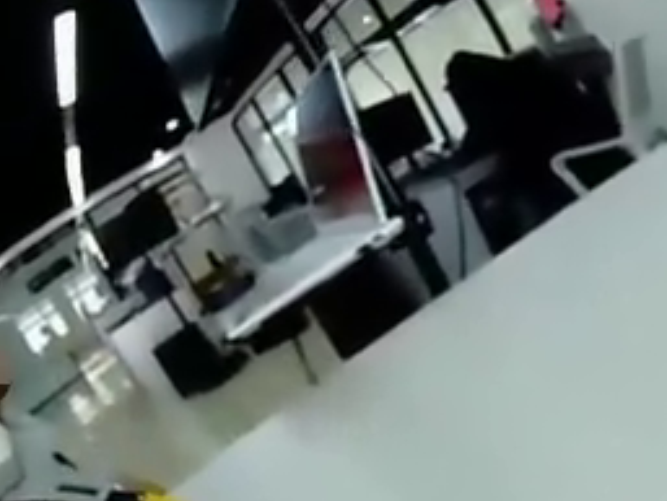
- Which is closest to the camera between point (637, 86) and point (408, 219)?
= point (408, 219)
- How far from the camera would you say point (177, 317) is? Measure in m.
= 3.969
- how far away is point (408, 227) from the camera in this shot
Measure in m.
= 0.839
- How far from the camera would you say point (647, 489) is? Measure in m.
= 0.243
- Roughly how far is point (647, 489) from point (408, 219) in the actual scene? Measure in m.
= 0.616
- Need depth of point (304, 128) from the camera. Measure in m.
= 0.905
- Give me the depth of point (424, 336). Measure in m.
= 0.622
